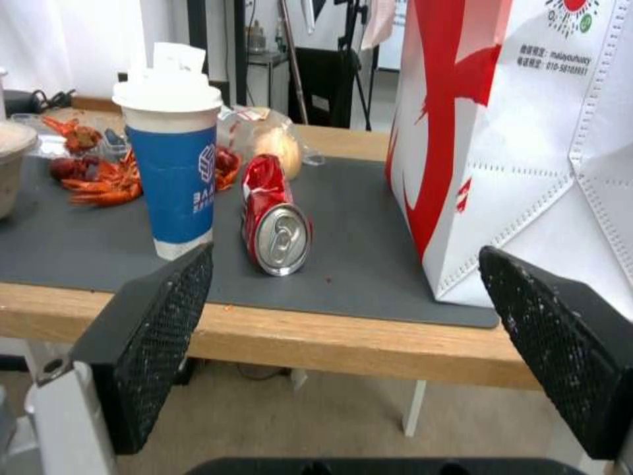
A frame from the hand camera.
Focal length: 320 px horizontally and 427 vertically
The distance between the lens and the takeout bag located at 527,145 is 238 mm.
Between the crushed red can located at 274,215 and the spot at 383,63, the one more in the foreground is the crushed red can located at 274,215.
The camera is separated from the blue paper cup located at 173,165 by 276 mm.
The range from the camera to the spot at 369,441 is 1078 mm.
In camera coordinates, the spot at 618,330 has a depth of 76 mm.
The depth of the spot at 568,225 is 254 mm.
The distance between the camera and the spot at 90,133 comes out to 478 mm.
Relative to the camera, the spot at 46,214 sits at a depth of 354 mm.
